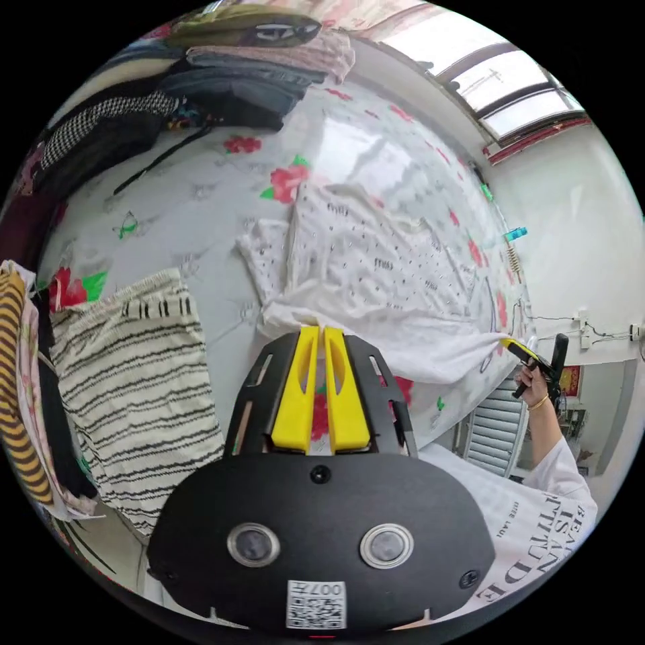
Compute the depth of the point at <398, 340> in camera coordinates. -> The camera is 35.9 cm from the point at <398, 340>.
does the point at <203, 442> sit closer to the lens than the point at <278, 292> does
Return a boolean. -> True
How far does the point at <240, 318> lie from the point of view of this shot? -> Approximately 24.8 cm.
